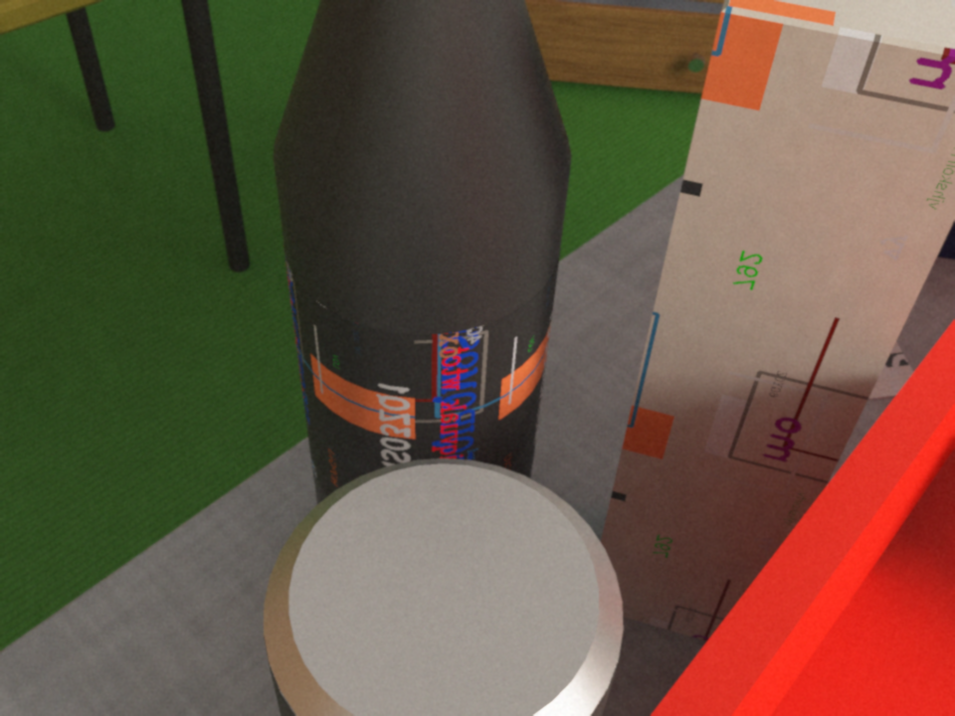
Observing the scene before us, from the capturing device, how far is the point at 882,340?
0.674ft

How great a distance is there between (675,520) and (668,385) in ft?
0.158

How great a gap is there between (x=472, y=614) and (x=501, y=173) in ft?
0.269

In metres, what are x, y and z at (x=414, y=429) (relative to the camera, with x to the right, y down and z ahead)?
(-0.014, 0.016, 0.240)

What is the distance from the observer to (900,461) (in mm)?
195

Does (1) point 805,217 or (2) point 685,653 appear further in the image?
(2) point 685,653

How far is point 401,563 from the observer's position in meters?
0.161

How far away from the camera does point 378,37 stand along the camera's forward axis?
0.602ft

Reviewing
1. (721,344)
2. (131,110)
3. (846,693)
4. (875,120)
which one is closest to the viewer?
(875,120)

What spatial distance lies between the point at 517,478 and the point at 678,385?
0.228 ft

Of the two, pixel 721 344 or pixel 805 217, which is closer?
pixel 805 217

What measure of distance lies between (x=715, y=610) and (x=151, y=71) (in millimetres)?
1651

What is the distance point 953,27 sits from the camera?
0.545ft

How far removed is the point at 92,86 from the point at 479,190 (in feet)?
5.009

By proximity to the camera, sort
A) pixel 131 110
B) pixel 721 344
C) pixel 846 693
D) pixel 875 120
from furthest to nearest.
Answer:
pixel 131 110 → pixel 846 693 → pixel 721 344 → pixel 875 120

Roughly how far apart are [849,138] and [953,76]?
1.8 centimetres

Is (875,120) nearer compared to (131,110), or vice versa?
(875,120)

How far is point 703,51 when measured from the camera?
166.9 centimetres

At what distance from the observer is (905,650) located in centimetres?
29.9

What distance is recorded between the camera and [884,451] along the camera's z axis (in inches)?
7.73

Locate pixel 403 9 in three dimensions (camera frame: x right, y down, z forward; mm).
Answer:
(-12, -57, 180)

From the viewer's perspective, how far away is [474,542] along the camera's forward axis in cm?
16.4

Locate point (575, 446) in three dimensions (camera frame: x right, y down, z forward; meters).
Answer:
(0.031, 0.028, 0.345)
